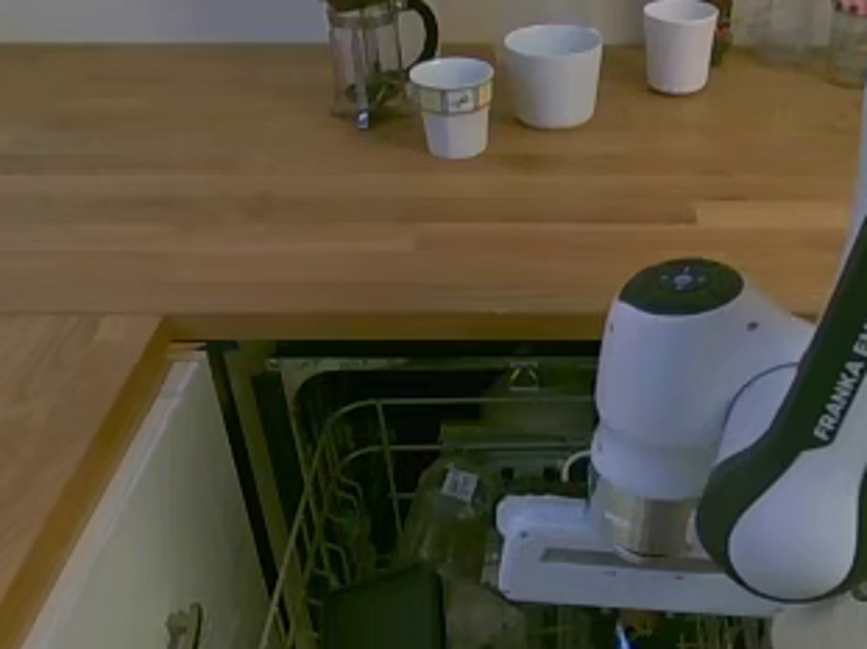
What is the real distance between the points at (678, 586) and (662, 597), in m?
0.015
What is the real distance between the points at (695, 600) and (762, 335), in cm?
21.5
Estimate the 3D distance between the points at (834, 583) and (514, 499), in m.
0.239
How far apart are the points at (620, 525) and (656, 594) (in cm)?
8.7
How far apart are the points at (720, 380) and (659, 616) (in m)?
0.218
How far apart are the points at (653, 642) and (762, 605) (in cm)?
8.7
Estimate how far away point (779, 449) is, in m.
0.550
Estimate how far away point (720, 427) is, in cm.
65.3
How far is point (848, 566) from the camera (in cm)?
56.4
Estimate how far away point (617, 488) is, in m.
0.680
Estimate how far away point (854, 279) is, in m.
0.509
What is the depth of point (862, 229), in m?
0.512
